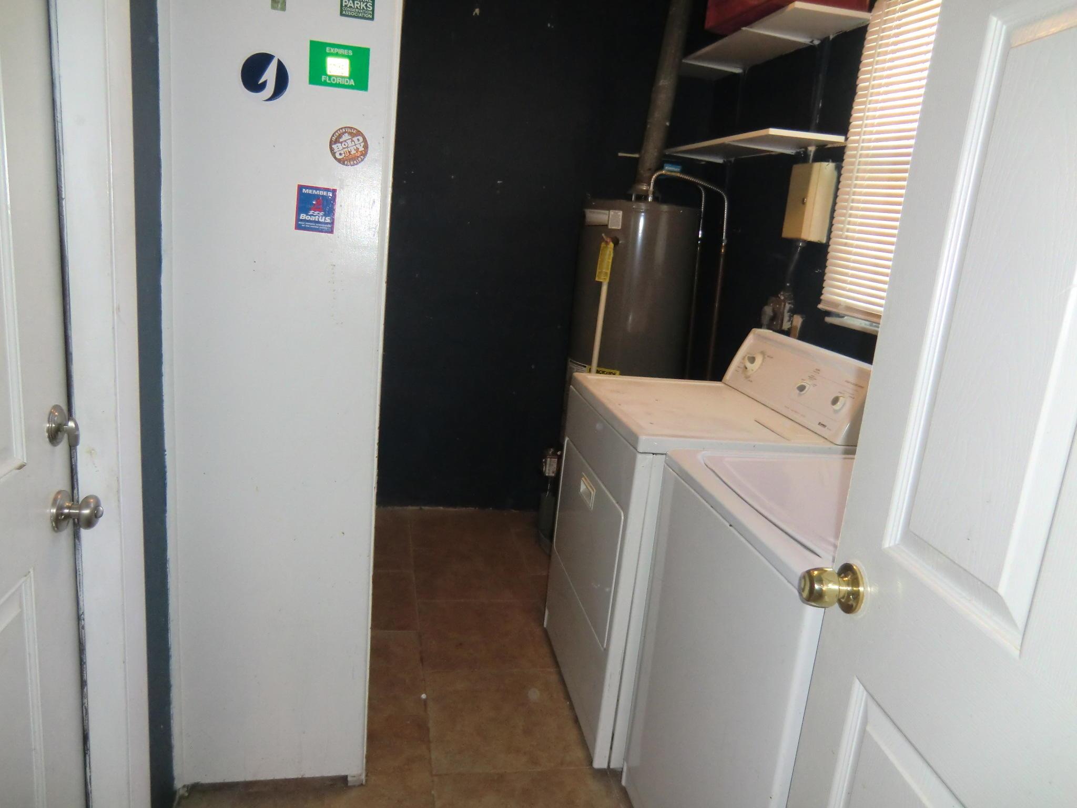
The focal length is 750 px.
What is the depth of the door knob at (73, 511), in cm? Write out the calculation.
Endpoints: (50, 510), (103, 510)
Physical span ~ 8.3 cm
Span in pixels = 103 - 50 = 53 px
Distance = focal length * physical span / span in pixels = 750 * 8.3 / 53 = 117.5 cm
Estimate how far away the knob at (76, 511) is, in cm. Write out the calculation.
Endpoints: (50, 510), (103, 510)
Physical span ~ 8.3 cm
Span in pixels = 103 - 50 = 53 px
Distance = focal length * physical span / span in pixels = 750 * 8.3 / 53 = 117.5 cm
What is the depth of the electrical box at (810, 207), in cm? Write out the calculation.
Endpoints: (818, 161), (807, 242)
Physical span ~ 27.6 cm
Span in pixels = sqrt((818 - 807)**2 + (242 - 161)**2) = 82 px
Distance = focal length * physical span / span in pixels = 750 * 27.6 / 82 = 252.4 cm
